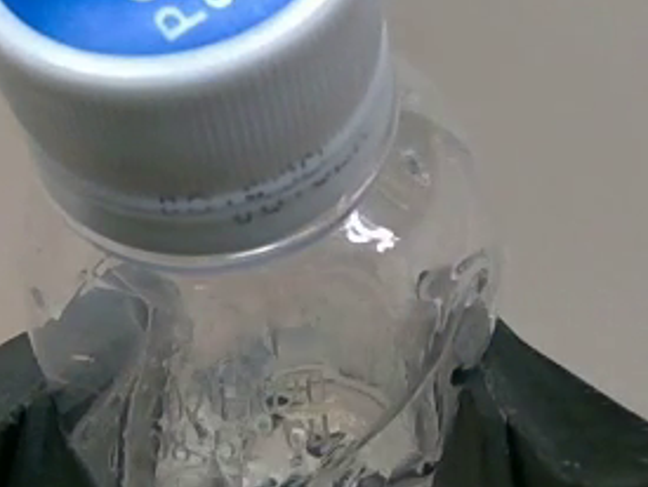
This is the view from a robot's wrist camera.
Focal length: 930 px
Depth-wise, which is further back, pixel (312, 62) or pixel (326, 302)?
Pixel (326, 302)

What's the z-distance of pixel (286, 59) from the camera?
Approx. 6.8 centimeters

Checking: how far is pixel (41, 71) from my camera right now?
Approx. 6.7 centimeters

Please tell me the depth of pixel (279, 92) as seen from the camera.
Approx. 7.0 centimeters

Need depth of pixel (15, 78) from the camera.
Approx. 6.9 centimeters

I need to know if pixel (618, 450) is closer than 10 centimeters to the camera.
Yes

